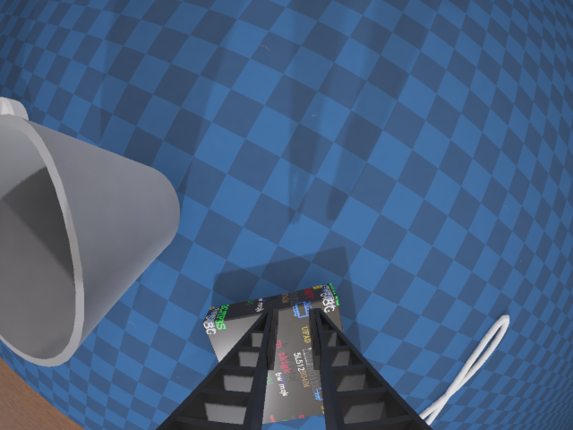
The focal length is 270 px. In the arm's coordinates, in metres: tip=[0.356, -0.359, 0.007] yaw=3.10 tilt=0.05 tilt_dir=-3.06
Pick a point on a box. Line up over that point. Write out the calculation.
Box: at (293, 347)
Where the gripper would land: (290, 286)
Offset right in the image ≈ 0.001 m
Offset up in the image ≈ -0.031 m
Image right, in the arm's axes = (cos(yaw), sin(yaw)) = (cos(3.10), sin(3.10)) = (-0.999, 0.042)
Image up, in the arm's axes = (-sin(yaw), cos(yaw)) = (-0.042, -0.999)
Move = offset right · image right + offset up · image up = 0.001 · (-0.999, 0.042) + (-0.031) · (-0.042, -0.999) = (0.000, 0.031) m
Goal = tip + move = (0.356, -0.359) + (0.000, 0.031) = (0.356, -0.328) m
Distance to move = √(0.000² + 0.031²) = 0.031 m
Lined up already (within 0.02 m)? 0.031 ≥ 0.02, so no
